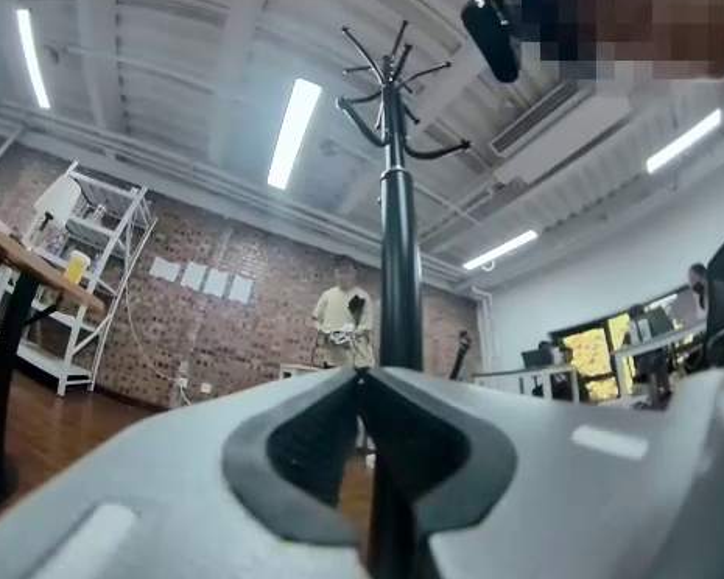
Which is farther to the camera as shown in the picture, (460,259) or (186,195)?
(460,259)

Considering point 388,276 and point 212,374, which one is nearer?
point 388,276

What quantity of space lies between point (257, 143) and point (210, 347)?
216.3 centimetres

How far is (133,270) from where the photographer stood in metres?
1.757

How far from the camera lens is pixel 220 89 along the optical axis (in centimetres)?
128.7

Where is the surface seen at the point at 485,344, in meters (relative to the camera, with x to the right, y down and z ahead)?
(2.243, 1.058, 4.090)

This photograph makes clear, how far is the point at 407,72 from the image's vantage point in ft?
4.597

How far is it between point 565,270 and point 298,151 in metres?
4.092

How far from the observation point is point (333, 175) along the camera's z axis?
2.526 m

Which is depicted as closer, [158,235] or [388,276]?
[388,276]

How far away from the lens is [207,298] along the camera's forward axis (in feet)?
6.979

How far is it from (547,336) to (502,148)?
299.0 cm

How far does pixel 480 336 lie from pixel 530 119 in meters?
3.691

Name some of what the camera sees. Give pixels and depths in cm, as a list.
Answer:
- pole (394, 249): 29.4 cm

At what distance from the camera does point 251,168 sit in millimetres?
2393

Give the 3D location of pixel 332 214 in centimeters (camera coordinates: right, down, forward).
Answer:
(-38.5, -98.5, 293.3)

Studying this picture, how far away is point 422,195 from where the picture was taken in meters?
2.708

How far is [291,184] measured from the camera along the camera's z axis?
2.679 metres
